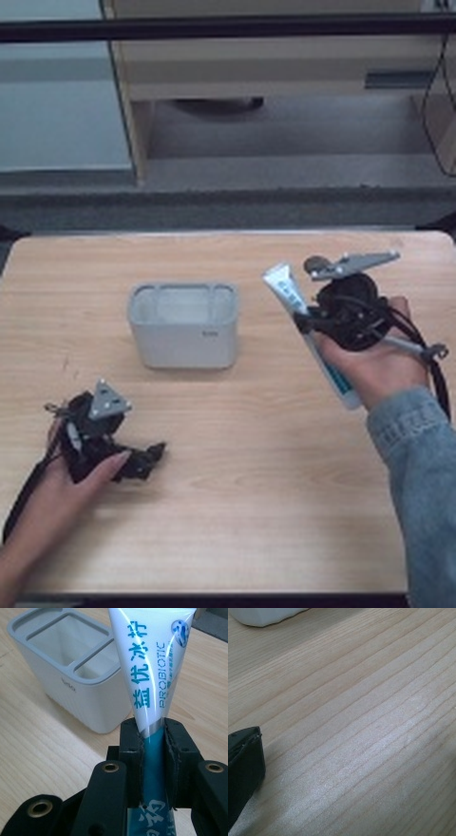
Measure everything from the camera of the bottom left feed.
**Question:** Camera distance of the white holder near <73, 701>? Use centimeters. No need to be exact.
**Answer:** It's roughly 25 cm from the lens.

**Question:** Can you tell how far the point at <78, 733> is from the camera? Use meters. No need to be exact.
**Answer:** Somewhere near 0.30 m.

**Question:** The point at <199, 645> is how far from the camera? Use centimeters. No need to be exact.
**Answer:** I'd say 37 cm.

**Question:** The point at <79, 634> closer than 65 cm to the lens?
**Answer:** Yep

